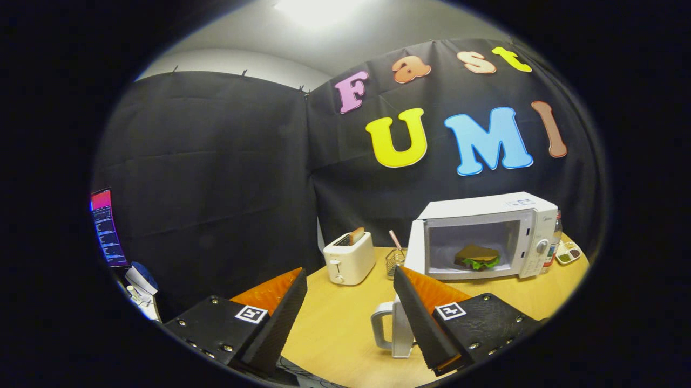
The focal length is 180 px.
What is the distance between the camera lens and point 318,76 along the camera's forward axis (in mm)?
1699

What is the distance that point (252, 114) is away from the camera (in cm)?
75.3

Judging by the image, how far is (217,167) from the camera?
0.628 meters

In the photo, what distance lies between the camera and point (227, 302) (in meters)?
0.064

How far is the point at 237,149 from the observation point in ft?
2.313

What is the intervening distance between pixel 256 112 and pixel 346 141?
56.2 centimetres

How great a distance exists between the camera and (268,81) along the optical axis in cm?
80.0

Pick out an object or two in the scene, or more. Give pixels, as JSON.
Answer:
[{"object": "microwave", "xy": [488, 234]}, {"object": "mug", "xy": [391, 328]}]

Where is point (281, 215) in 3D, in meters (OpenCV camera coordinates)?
(-0.359, 0.089, 0.870)

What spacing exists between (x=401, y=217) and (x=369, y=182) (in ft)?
0.829

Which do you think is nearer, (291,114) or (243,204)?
(243,204)

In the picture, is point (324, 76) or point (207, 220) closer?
point (207, 220)

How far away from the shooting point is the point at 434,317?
0.065 m

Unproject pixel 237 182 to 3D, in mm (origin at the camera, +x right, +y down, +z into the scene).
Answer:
(-529, -100, 708)

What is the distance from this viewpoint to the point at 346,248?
1.688 ft

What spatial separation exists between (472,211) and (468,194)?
298mm

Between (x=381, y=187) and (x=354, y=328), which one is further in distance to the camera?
(x=381, y=187)

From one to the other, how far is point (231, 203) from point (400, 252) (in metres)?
0.755
